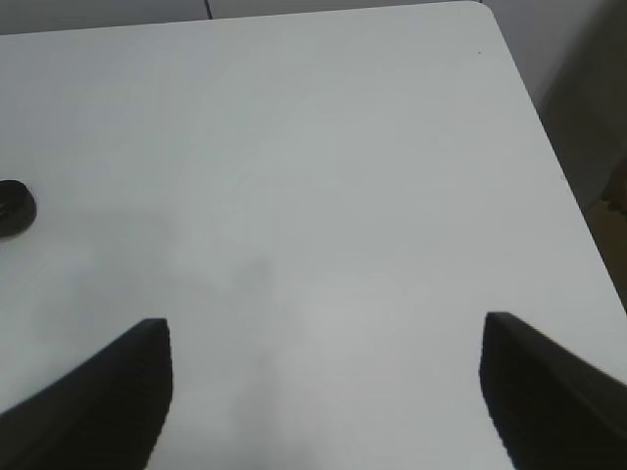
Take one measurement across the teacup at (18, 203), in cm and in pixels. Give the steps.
True size: about 4.5 cm
Edge pixels: (18, 181), (18, 234)
Size in the image = 234 - 181 = 53 px
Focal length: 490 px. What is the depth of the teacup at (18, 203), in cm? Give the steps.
Depth = focal length * true size / size in the image = 490 * 4.5 / 53 = 41.6 cm
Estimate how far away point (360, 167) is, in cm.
47.0
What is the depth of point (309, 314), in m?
0.377
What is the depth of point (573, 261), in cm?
40.5
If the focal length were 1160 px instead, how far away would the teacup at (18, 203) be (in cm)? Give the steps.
Depth = focal length * true size / size in the image = 1160 * 4.5 / 53 = 98.5 cm
